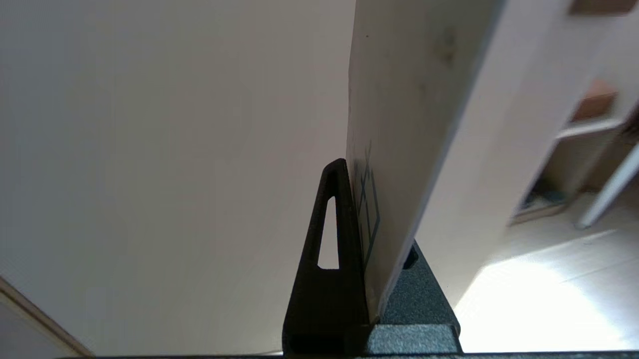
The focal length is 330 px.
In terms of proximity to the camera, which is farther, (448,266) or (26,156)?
(448,266)

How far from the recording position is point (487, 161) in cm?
55.8

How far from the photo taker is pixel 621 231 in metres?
1.22

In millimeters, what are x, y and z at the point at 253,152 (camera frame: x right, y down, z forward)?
(-95, -42, 460)

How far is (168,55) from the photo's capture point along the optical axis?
36.0 cm

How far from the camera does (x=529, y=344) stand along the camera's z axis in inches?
36.66

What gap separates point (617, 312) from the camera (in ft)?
3.33

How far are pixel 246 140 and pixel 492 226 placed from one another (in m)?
0.55

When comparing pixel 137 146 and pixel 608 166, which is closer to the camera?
pixel 137 146

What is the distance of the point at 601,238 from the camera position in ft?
3.94

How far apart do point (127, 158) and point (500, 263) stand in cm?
118.0

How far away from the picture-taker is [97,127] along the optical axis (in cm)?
39.7

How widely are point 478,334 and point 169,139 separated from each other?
1.00 meters

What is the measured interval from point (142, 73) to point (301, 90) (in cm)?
18.4

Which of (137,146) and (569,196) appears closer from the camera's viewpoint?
(137,146)

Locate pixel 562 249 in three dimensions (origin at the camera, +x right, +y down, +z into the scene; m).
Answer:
(0.873, 0.243, 1.174)

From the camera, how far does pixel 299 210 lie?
547 mm
